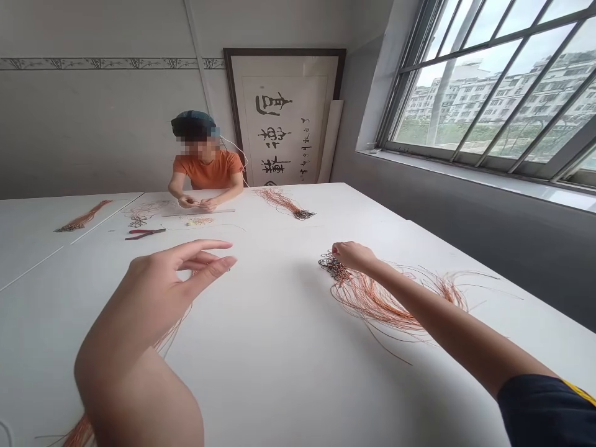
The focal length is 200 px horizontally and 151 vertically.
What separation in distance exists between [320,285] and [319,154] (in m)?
1.812

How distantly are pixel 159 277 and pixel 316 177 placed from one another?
84.19 inches

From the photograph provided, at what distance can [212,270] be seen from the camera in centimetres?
17.4

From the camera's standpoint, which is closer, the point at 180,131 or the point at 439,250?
the point at 439,250

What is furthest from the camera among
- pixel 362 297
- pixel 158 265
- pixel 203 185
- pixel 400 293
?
pixel 203 185

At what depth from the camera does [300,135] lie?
1765 millimetres

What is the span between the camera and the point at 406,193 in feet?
4.636

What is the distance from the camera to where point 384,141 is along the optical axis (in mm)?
1507

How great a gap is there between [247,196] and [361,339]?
0.871 meters

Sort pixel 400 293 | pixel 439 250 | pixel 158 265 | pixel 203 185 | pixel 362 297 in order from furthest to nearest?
pixel 203 185 → pixel 439 250 → pixel 362 297 → pixel 400 293 → pixel 158 265

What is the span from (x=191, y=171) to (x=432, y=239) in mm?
1176

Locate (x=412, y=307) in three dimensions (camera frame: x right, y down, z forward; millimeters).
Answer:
(183, 178, 341)

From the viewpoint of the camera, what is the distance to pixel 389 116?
4.516ft

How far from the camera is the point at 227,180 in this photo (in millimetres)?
1061

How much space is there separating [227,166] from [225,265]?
3.350ft

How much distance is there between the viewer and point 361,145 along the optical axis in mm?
1516

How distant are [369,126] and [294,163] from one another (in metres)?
0.751

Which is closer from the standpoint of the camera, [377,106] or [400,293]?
[400,293]

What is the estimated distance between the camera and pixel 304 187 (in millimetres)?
1174

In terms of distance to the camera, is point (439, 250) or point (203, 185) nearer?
point (439, 250)

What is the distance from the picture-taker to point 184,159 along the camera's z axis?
38.99 inches

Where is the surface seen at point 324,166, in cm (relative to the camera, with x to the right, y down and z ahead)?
(26.6, -76.8, 204.7)

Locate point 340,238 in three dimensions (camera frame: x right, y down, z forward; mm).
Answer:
(138, 65, 679)
